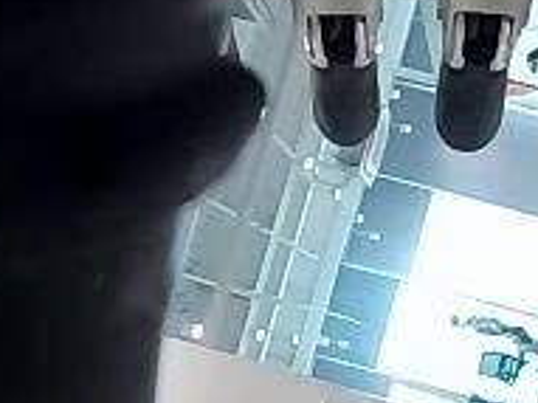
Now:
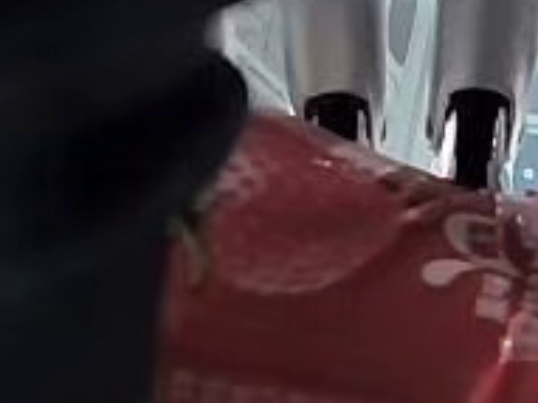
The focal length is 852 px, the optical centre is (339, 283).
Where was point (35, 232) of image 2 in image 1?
on the gripper
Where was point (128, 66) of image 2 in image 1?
on the gripper
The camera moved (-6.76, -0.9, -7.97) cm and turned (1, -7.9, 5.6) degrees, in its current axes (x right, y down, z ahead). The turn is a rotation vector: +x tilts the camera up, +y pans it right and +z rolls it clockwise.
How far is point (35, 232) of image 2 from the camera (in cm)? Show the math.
Same point in image 1: it moves with the camera, so can't triangulate
Depth by eye ≈ 5.6 cm
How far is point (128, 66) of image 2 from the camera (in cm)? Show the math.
Same point in image 1: it moves with the camera, so can't triangulate
Depth by eye ≈ 5.4 cm
